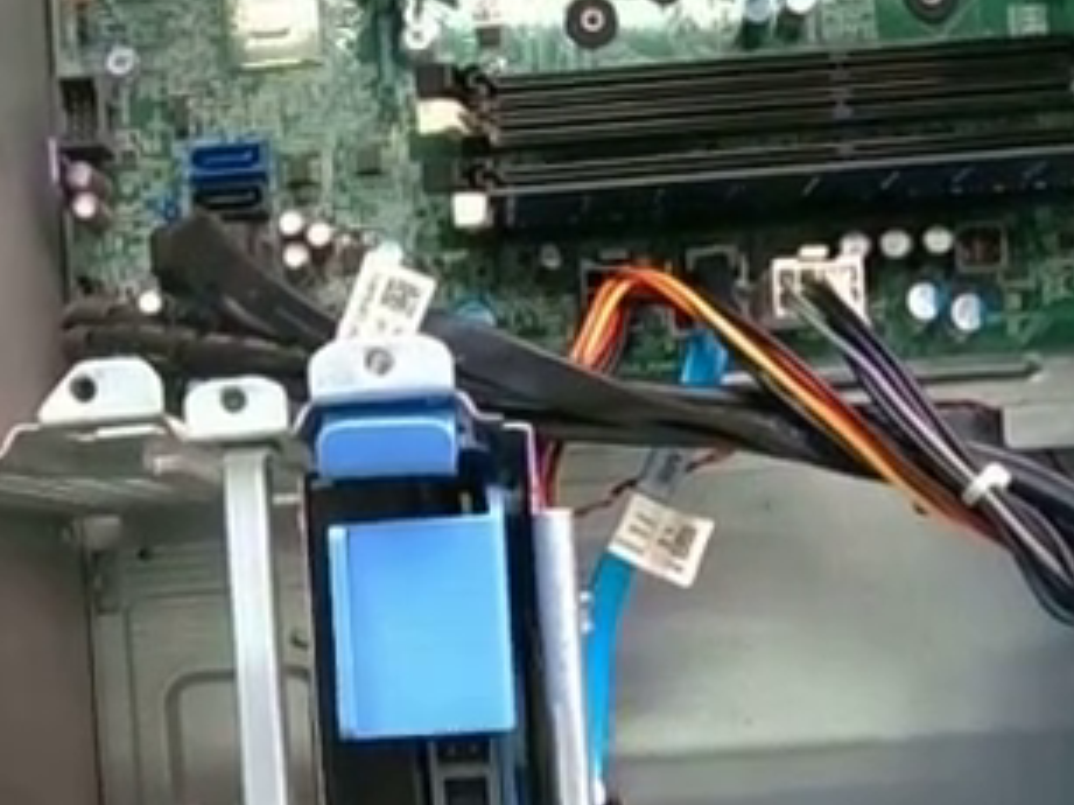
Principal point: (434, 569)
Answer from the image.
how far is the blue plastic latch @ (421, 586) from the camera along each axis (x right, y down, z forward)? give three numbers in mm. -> (-2, 2, 166)
